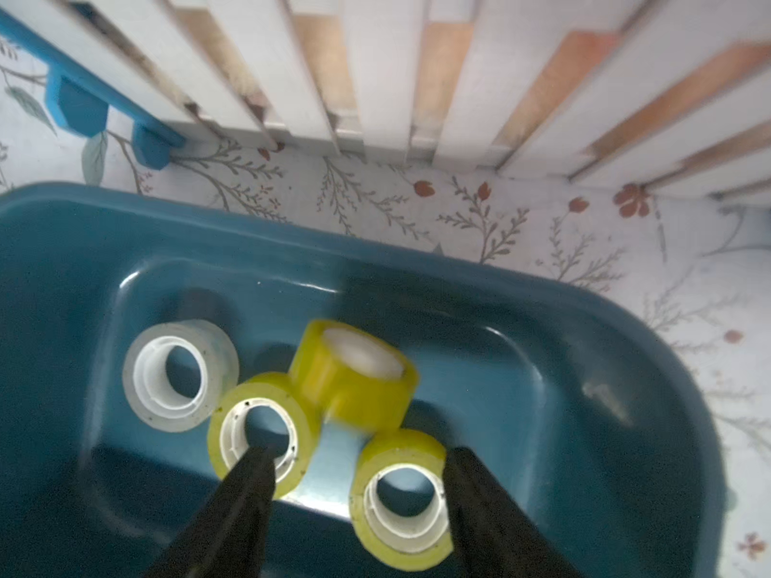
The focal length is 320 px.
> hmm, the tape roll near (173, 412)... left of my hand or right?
Left
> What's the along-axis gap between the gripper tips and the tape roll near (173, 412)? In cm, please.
Roughly 4.4 cm
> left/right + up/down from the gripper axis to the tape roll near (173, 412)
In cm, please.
Left: 8.5 cm, down: 2.7 cm
